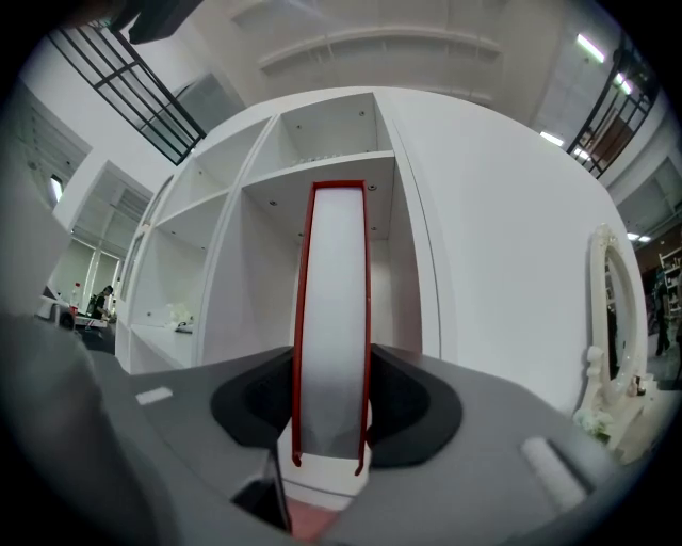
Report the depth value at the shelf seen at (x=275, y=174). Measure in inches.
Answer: 9.1 in
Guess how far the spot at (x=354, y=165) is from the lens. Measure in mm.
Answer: 214 mm
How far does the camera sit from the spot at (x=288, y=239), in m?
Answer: 0.398 m
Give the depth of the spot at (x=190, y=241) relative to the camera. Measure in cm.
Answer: 44.4 cm
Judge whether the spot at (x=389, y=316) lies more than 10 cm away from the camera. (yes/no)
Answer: yes
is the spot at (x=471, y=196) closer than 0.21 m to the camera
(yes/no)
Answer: no
